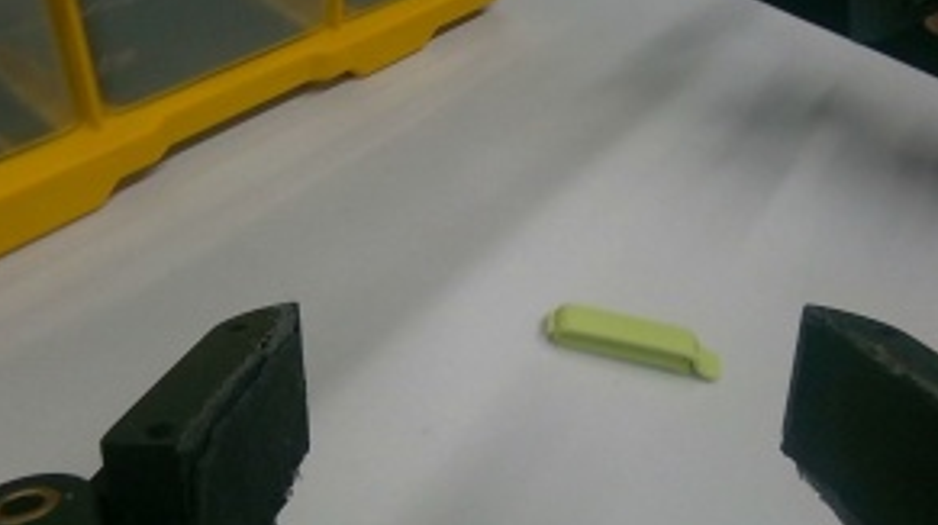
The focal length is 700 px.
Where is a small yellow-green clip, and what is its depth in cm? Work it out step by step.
Location: (630, 339)
Endpoints: (546, 319), (716, 358)
Size in pixels = sqrt((716 - 546)^2 + (358 - 319)^2) = 174 px
Real size ≈ 6.7 cm
Depth = focal length * real size / size in pixels = 700 * 6.7 / 174 = 27.0 cm
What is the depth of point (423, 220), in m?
0.291
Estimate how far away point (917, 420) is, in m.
0.077
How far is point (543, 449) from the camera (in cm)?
23.2
